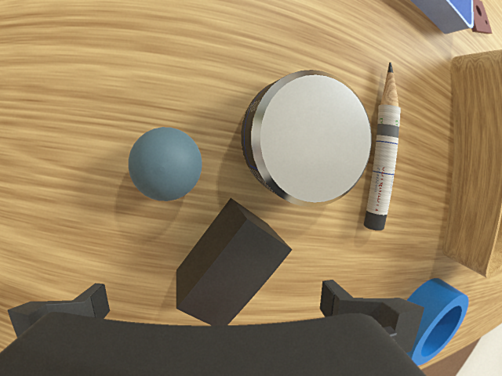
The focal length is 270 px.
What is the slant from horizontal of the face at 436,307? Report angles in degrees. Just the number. 90
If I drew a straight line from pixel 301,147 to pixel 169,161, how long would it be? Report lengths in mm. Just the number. 74
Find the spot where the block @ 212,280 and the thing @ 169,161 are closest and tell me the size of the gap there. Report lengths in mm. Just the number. 29
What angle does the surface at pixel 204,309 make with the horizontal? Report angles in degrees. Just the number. 0
